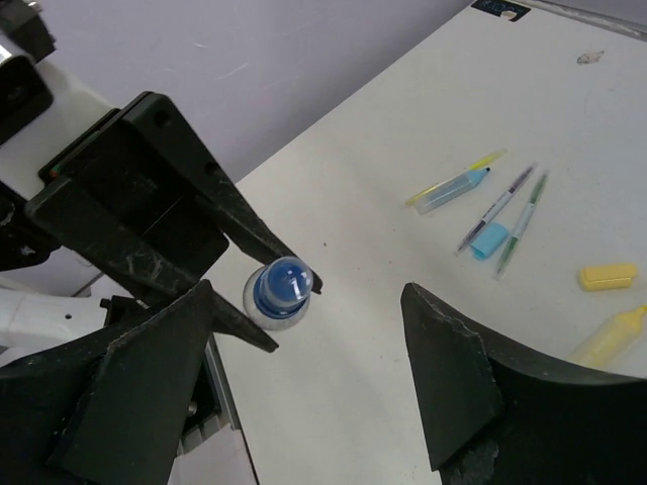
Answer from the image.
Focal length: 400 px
> Give me the range from the camera to the spot at pixel (292,137).
Around 0.776 m
> I'm wondering how far the spot at pixel (175,305) is from the spot at pixel (288,347).
Around 0.410 m
> Estimate depth: the spot at pixel (319,357).
Around 0.482 m
> Please report the distance between the lens and the spot at pixel (269,94).
Around 0.699 m
> What's the camera's distance to the spot at pixel (288,347)?
Around 0.509 m
> closer to camera: the spot at pixel (308,351) or the spot at pixel (425,380)?
The spot at pixel (425,380)
